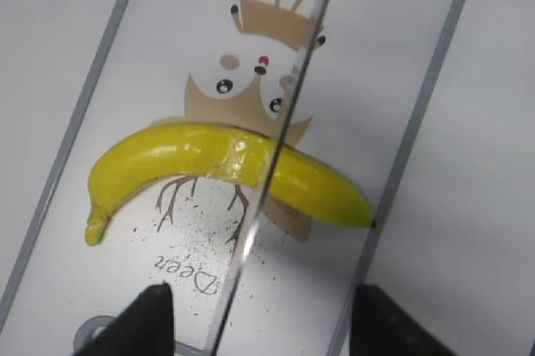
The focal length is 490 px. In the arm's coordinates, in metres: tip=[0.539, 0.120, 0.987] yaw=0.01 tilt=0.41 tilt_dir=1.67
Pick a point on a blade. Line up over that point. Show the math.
Blade: at (251, 223)
Where the gripper would land: (269, 257)
Gap right in the image: about -0.013 m
Gap up in the image: about 0.022 m
Image right, in the arm's axes = (cos(yaw), sin(yaw)) = (cos(0.01), sin(0.01)) = (1.000, 0.010)
Image up, in the arm's axes = (-sin(yaw), cos(yaw)) = (-0.010, 1.000)
Move = gap right * image right + gap up * image up = -0.013 * (1.000, 0.010) + 0.022 * (-0.010, 1.000) = (-0.013, 0.022) m
Goal = tip + move = (0.539, 0.120) + (-0.013, 0.022) = (0.526, 0.142) m
Length of the move = sqrt((-0.013)^2 + 0.022^2) = 0.026 m
Lined up to begin with (within 0.02 m)? 0.026 >= 0.02, so no
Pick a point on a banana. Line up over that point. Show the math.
Banana: at (222, 152)
Where the gripper would land: (269, 257)
Gap right in the image: about -0.028 m
Gap up in the image: about 0.066 m
Image right, in the arm's axes = (cos(yaw), sin(yaw)) = (cos(0.01), sin(0.01)) = (1.000, 0.010)
Image up, in the arm's axes = (-sin(yaw), cos(yaw)) = (-0.010, 1.000)
Move = gap right * image right + gap up * image up = -0.028 * (1.000, 0.010) + 0.066 * (-0.010, 1.000) = (-0.029, 0.066) m
Goal = tip + move = (0.539, 0.120) + (-0.029, 0.066) = (0.510, 0.186) m
Length of the move = sqrt((-0.029)^2 + 0.066^2) = 0.072 m
Lined up to begin with (within 0.02 m)? 0.072 >= 0.02, so no
